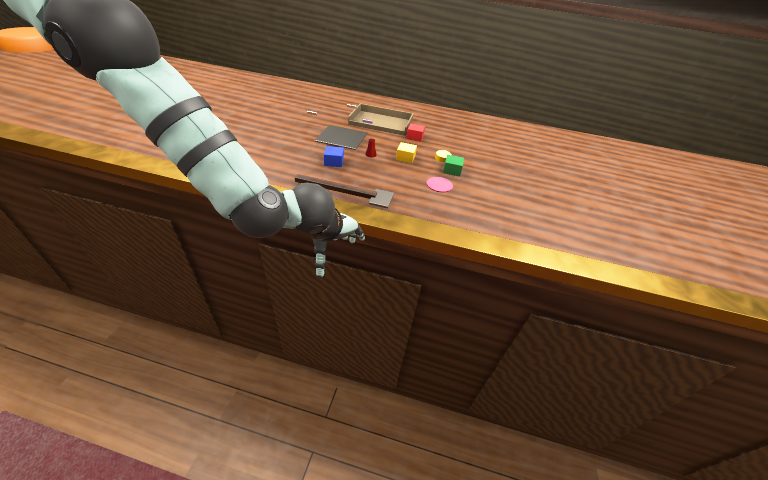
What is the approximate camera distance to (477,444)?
1.351 m

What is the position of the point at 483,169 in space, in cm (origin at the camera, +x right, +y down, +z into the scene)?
(33.1, -23.5, 110.3)

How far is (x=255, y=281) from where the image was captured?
115.1cm

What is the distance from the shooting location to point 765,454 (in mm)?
1012

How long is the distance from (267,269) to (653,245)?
110.7cm

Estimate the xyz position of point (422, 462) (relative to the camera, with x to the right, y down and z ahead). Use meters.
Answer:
(0.150, 0.865, 1.287)

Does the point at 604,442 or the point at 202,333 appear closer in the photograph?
the point at 604,442

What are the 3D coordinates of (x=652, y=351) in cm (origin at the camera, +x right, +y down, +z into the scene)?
(69.5, 28.9, 85.8)

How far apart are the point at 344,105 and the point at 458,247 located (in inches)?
37.07

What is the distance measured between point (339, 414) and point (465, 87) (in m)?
2.310

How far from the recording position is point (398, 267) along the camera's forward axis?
3.026 ft

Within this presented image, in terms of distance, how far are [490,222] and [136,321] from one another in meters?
1.726

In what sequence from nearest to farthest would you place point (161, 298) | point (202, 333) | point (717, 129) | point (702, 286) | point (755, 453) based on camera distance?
point (702, 286), point (755, 453), point (161, 298), point (202, 333), point (717, 129)

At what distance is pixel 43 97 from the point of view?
1.213 metres

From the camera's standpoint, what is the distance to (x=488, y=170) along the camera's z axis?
3.611 feet

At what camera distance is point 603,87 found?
2.259 meters

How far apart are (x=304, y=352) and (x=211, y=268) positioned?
0.500 metres

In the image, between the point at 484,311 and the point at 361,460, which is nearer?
the point at 484,311

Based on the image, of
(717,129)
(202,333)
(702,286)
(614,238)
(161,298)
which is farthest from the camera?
(717,129)

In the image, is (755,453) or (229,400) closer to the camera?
(755,453)

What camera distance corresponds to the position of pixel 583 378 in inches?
39.48

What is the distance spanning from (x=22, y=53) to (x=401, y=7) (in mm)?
2067

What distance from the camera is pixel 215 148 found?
391mm
